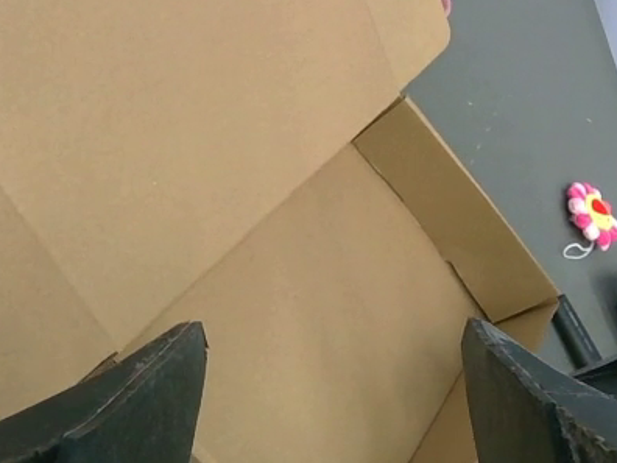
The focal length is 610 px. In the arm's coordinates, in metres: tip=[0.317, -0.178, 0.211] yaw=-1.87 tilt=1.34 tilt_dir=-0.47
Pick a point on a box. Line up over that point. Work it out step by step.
Box: at (98, 97)
Spot straight below the gripper: (103, 426)
Offset right in the image ≈ -0.047 m
Offset up in the image ≈ 0.110 m
Image right, in the arm's axes = (cos(yaw), sin(yaw)) = (cos(-1.87), sin(-1.87)) = (-0.295, -0.956)
Image up, in the arm's axes = (-sin(yaw), cos(yaw)) = (0.956, -0.295)
Move = offset right × image right + offset up × image up = -0.047 × (-0.295, -0.956) + 0.110 × (0.956, -0.295) = (0.119, 0.012) m
New position = tip + move = (0.317, -0.178) + (0.119, 0.012) = (0.436, -0.166) m
Length of the move = √(0.119² + 0.012²) = 0.120 m
Lined up before the move (within 0.02 m)? 0.120 ≥ 0.02, so no
